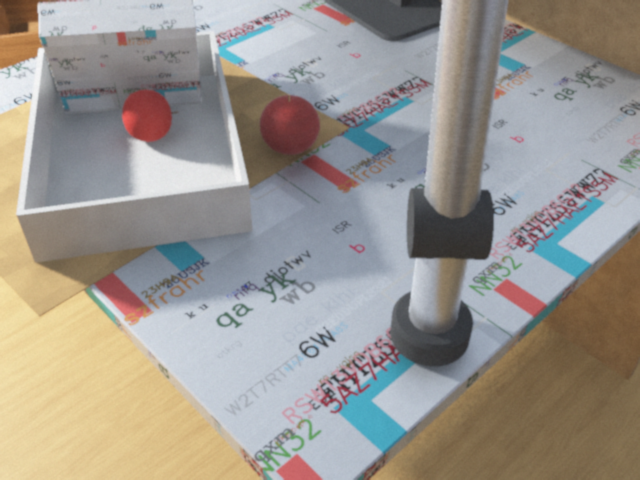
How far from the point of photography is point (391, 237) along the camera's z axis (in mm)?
885

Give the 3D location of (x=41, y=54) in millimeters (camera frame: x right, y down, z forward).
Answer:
(-409, -272, 1055)

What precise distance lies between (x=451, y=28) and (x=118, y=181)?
556 mm

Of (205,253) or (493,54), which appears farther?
(205,253)

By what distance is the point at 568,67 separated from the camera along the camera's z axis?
1.178m

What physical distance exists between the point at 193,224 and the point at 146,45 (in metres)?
0.272

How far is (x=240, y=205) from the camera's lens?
858 mm

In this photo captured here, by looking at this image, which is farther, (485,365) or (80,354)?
(80,354)

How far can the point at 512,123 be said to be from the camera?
1062 mm

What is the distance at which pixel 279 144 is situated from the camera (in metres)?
0.964

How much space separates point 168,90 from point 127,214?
290 mm

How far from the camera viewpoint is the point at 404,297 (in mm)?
767

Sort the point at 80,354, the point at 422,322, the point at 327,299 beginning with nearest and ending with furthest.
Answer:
the point at 422,322 < the point at 327,299 < the point at 80,354

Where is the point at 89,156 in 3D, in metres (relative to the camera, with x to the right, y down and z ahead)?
(-0.319, -0.116, 0.995)

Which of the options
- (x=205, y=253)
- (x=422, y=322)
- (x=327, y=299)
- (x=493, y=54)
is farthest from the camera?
(x=205, y=253)

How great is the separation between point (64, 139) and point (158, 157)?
0.482ft

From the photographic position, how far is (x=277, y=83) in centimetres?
114.2

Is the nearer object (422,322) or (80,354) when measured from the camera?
(422,322)

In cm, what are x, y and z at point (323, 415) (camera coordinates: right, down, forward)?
(0.3, 17.1, 70.2)

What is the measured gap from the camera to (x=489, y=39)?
545mm

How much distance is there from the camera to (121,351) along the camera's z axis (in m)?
1.560

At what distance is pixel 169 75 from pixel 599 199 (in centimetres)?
61.2

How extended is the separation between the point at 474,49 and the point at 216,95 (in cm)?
63.0
